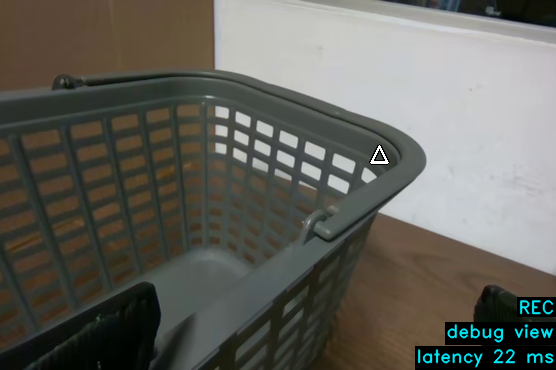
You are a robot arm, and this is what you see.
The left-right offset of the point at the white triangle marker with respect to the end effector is 6 cm to the right.
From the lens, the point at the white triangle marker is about 28 cm away.
